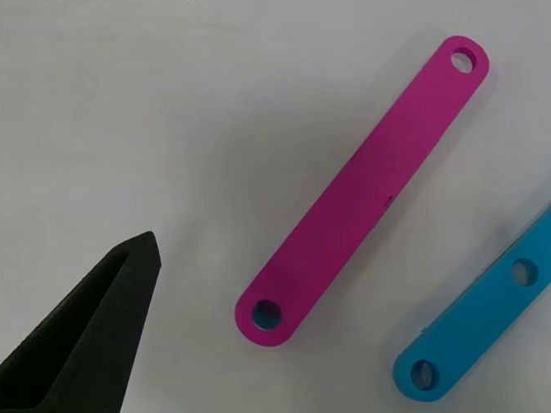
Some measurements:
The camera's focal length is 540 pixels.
the pink strip at <300, 270>_width: 1.9 cm
